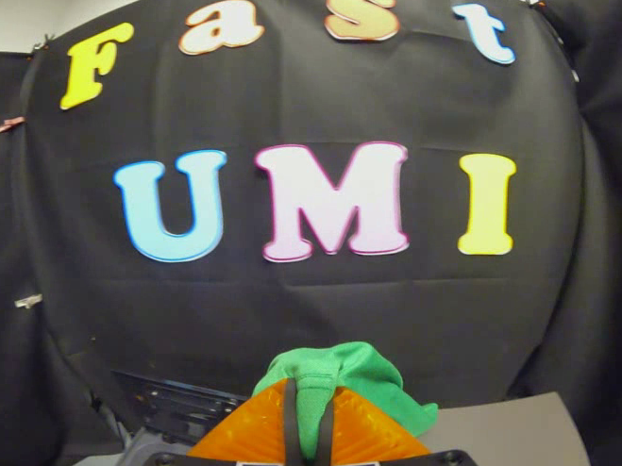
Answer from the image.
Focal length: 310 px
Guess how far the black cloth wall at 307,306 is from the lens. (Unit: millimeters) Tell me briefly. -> About 775 millimetres from the camera.
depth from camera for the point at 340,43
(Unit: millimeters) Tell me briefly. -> 635 millimetres.
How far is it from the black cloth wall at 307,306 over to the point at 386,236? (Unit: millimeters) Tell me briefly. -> Roughly 286 millimetres in a straight line.
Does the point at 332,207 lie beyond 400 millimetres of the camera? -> Yep
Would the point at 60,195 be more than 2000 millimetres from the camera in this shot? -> Nope
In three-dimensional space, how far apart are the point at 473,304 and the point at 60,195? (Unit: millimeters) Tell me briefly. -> Looks like 1286 millimetres.
